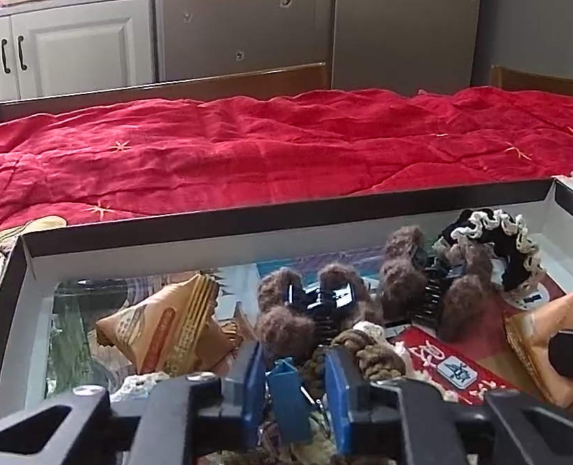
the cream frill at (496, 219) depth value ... 23.4 cm
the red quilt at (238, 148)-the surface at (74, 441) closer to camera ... the surface at (74, 441)
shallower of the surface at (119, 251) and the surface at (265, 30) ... the surface at (119, 251)
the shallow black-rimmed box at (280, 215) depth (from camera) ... 27.1 cm
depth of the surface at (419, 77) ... 144.2 cm
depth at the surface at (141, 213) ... 34.3 cm
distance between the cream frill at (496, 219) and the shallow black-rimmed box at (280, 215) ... 10.9 cm
